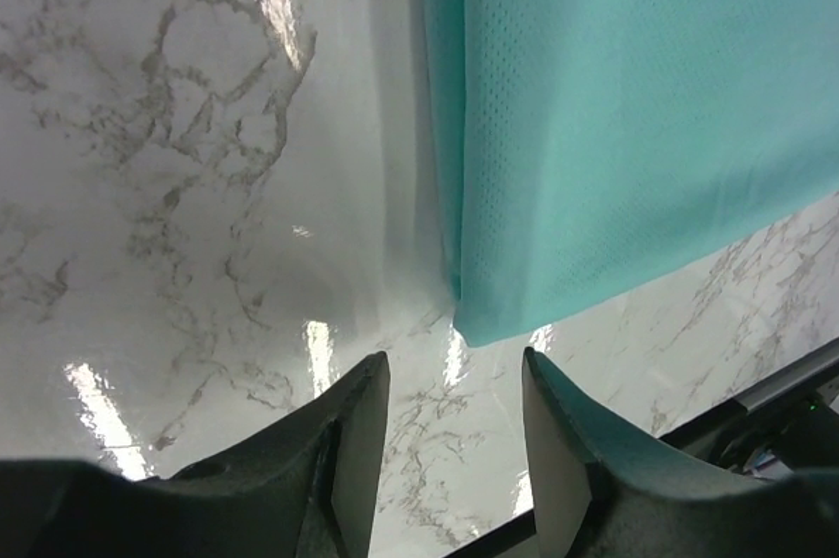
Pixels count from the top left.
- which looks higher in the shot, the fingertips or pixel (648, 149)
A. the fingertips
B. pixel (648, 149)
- B
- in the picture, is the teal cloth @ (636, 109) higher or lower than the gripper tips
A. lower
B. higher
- B
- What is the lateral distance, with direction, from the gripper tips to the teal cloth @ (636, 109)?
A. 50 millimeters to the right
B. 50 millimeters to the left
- A
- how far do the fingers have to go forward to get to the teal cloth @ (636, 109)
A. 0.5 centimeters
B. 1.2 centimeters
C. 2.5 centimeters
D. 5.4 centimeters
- D
